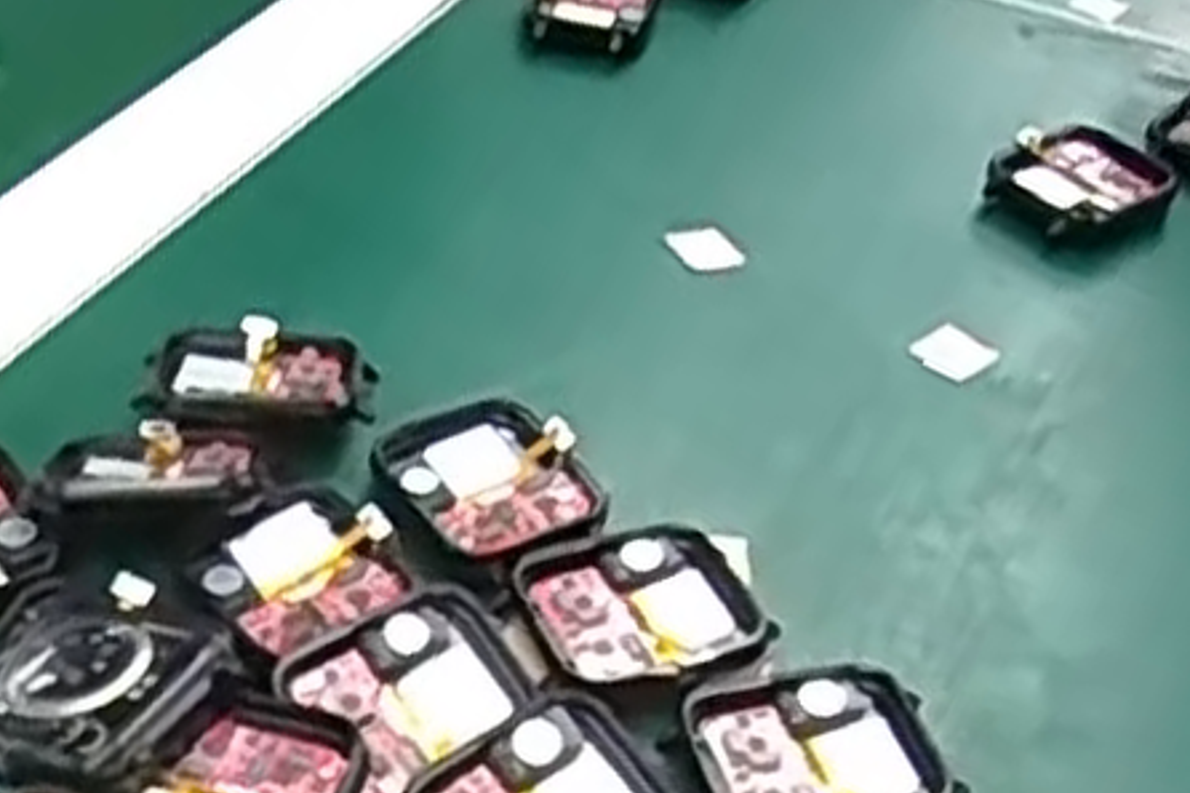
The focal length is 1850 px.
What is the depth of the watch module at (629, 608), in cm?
34.9
